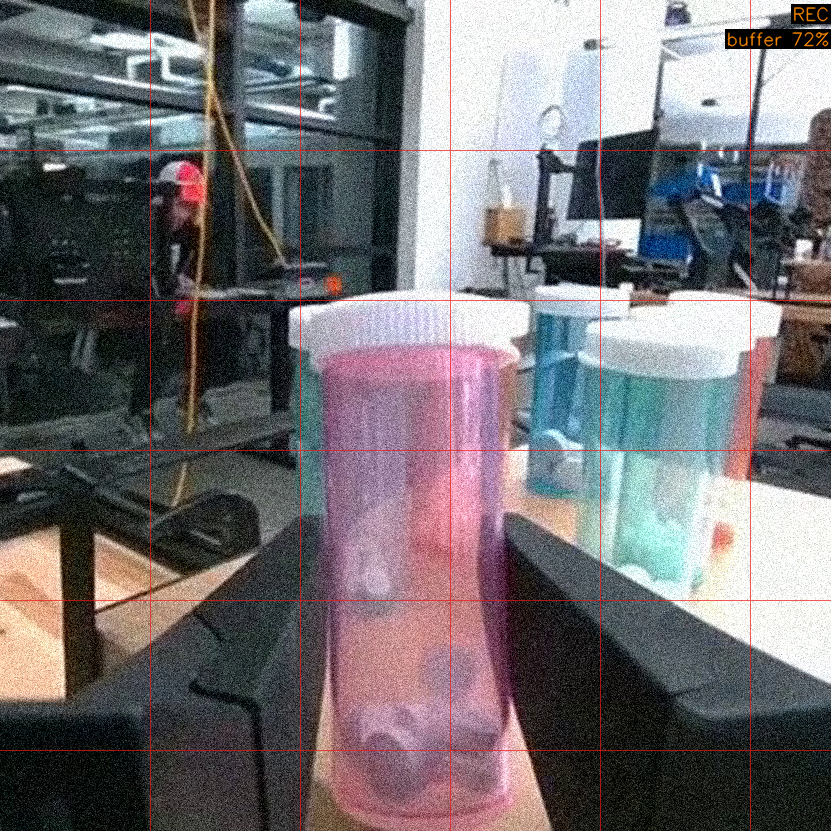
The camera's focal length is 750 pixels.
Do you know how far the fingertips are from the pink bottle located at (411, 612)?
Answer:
0.020 meters.
